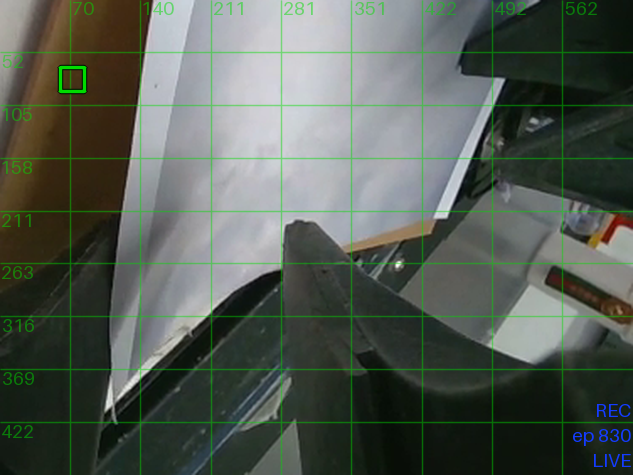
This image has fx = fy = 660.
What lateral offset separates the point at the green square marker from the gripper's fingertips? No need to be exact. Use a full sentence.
The arm's lateral step to align the jaws with the point at the green square marker is 0.03 m left.

